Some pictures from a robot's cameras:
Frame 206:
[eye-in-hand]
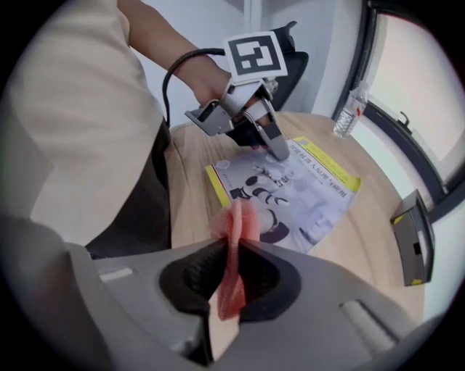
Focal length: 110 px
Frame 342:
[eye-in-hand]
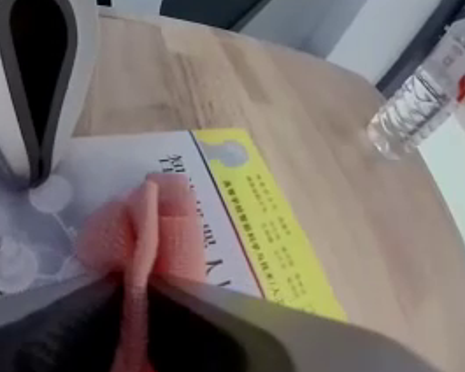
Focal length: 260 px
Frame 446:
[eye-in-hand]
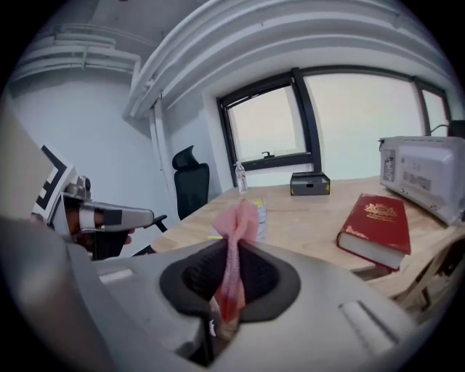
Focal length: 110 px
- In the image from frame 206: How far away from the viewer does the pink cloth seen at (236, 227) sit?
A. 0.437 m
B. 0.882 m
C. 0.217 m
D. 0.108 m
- D
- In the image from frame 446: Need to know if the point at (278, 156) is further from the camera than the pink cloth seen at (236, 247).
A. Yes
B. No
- A
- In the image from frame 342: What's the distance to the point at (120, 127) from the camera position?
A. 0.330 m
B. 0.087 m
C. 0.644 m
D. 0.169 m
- D
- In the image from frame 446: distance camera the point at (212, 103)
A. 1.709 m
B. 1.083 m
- B
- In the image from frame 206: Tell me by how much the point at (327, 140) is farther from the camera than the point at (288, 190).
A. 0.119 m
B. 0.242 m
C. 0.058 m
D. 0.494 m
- A
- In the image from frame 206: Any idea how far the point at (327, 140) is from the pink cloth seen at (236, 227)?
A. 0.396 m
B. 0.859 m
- A
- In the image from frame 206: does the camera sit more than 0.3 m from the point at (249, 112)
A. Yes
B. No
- B
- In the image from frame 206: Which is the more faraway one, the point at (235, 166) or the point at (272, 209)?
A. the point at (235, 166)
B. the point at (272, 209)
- A
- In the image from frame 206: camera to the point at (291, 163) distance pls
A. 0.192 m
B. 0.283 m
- A
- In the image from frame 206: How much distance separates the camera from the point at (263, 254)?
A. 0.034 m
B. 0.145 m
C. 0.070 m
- C
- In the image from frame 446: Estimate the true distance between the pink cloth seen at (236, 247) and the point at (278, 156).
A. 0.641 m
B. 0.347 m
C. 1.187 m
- C
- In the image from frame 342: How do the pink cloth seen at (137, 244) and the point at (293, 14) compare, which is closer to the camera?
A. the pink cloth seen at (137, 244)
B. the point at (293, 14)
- A
